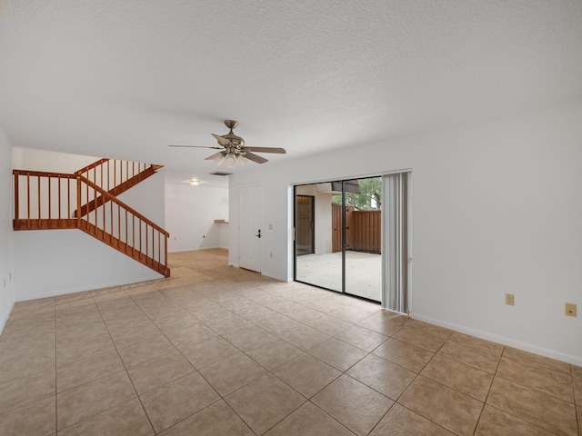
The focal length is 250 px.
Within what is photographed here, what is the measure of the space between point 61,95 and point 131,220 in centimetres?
365

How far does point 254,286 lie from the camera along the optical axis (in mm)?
4863

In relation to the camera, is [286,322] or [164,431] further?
[286,322]

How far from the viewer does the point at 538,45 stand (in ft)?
5.36

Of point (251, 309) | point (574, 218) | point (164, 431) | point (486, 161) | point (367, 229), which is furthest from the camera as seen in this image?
point (367, 229)

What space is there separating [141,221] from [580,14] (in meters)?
6.53

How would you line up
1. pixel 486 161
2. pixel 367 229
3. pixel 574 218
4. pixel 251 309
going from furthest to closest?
1. pixel 367 229
2. pixel 251 309
3. pixel 486 161
4. pixel 574 218

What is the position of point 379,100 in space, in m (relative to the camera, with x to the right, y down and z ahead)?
(0.84, -1.12, 2.40)

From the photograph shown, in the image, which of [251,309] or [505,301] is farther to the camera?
[251,309]

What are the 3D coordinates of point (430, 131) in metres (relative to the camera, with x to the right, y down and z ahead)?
(1.77, -1.10, 3.20)

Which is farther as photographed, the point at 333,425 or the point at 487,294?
the point at 487,294

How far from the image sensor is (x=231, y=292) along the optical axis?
4.53m

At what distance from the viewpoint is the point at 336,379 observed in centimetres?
215

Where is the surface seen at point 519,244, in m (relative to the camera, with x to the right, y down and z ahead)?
(2.38, 0.28, 2.63)

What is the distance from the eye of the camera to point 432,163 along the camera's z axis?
3.21 metres

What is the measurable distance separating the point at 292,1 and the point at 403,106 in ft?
5.48

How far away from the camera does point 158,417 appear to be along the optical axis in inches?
69.0

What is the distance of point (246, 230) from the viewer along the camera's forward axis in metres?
6.29

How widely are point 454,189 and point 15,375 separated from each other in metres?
4.77

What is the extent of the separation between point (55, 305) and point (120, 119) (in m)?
3.19

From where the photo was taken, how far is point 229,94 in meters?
2.27

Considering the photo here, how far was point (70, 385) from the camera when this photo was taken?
208cm

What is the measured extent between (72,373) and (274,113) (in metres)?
3.10
